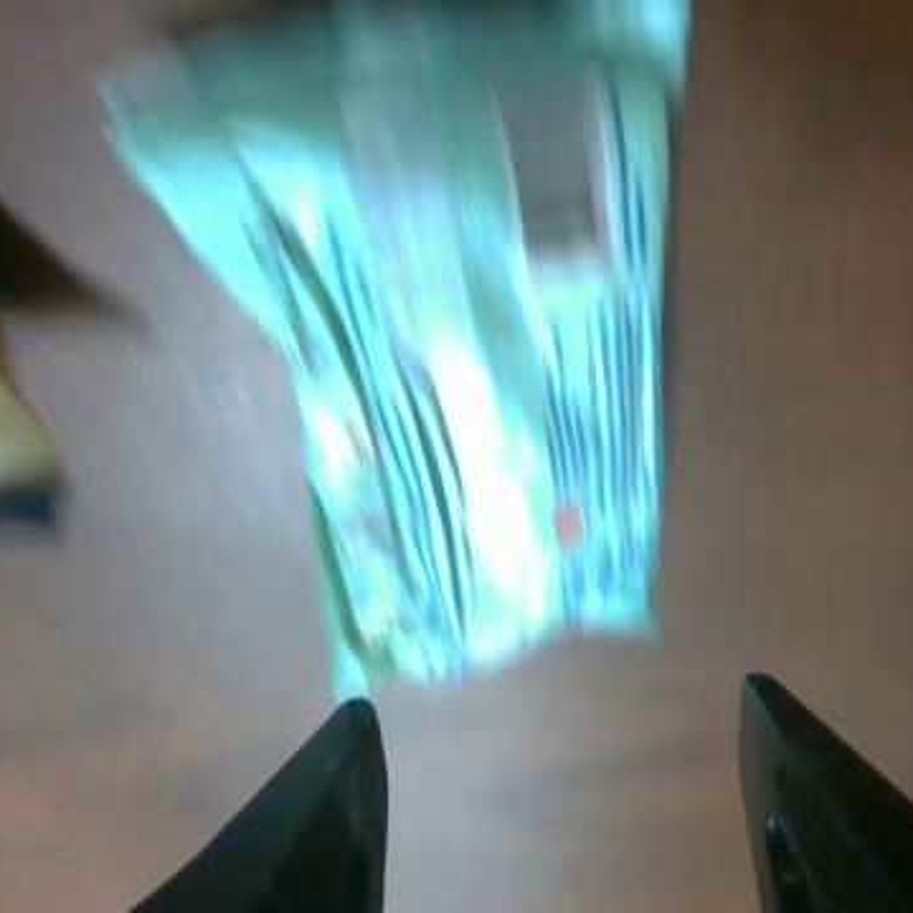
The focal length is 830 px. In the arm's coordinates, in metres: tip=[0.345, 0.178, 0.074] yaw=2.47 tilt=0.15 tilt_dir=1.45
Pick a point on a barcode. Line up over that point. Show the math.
Barcode: at (551, 112)
Going straight down, the gripper lands at: (510, 477)
Gap right in the picture ≈ 0.007 m
Gap up in the picture ≈ 0.058 m
Picture right, in the arm's axes = (cos(yaw), sin(yaw)) = (cos(2.47), sin(2.47)) = (-0.783, 0.622)
Picture up, in the arm's axes = (-sin(yaw), cos(yaw)) = (-0.622, -0.783)
Move = gap right × picture right + gap up × picture up = 0.007 × (-0.783, 0.622) + 0.058 × (-0.622, -0.783) = (-0.042, -0.041) m
Goal = tip + move = (0.345, 0.178) + (-0.042, -0.041) = (0.303, 0.137) m
Length of the move = √((-0.042)² + (-0.041)²) = 0.059 m
Lined up before the move (within 0.02 m)? 0.059 ≥ 0.02, so no
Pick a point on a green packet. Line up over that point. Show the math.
Green packet: at (399, 163)
Going straight down, the gripper lands at: (510, 477)
Gap right in the picture ≈ -0.014 m
Gap up in the picture ≈ 0.053 m
Picture right, in the arm's axes = (cos(yaw), sin(yaw)) = (cos(2.47), sin(2.47)) = (-0.783, 0.622)
Picture up, in the arm's axes = (-sin(yaw), cos(yaw)) = (-0.622, -0.783)
Move = gap right × picture right + gap up × picture up = -0.014 × (-0.783, 0.622) + 0.053 × (-0.622, -0.783) = (-0.022, -0.050) m
Goal = tip + move = (0.345, 0.178) + (-0.022, -0.050) = (0.323, 0.128) m
Length of the move = √((-0.022)² + (-0.050)²) = 0.055 m
Lined up before the move (within 0.02 m)? 0.055 ≥ 0.02, so no
